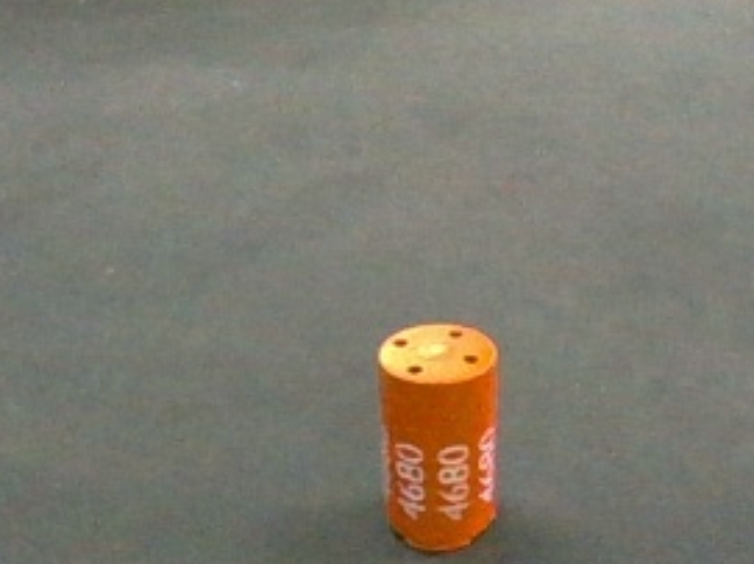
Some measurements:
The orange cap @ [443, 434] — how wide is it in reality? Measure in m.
Around 0.043 metres
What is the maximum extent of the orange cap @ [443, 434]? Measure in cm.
Around 9.1 centimetres
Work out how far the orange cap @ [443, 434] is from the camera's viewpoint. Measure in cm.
Around 41.5 centimetres
